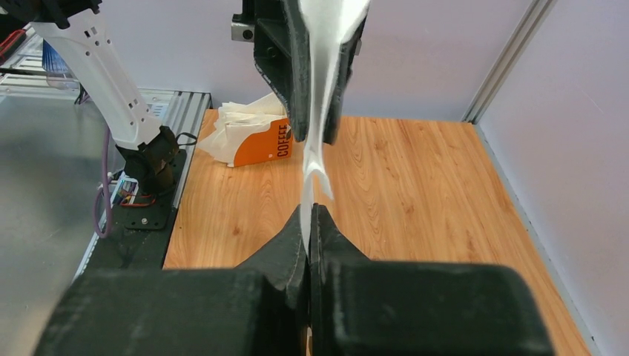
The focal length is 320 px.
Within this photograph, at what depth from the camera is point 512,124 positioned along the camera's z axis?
75.8 cm

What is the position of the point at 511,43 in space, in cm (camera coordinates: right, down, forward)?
(46.7, -31.0, 73.6)

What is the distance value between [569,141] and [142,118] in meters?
0.767

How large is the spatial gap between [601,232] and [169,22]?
92.9 centimetres

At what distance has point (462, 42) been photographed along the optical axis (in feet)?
2.428

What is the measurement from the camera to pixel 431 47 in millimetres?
749

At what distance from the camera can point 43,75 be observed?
2.686 ft

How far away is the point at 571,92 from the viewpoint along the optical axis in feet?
1.980

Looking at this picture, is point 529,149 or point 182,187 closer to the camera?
point 182,187

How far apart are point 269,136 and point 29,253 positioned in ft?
1.493

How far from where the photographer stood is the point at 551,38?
0.652 metres

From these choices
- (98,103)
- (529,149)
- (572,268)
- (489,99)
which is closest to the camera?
(98,103)

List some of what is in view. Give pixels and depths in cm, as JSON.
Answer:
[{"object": "filter", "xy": [320, 81], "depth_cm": 12.8}]

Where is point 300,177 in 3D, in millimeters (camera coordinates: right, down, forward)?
(-24, 3, 689)

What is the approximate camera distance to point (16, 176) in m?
0.618

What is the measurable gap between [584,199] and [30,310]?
3.056 feet

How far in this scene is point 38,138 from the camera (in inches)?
26.98

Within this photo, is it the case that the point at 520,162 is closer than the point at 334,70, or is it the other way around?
the point at 334,70
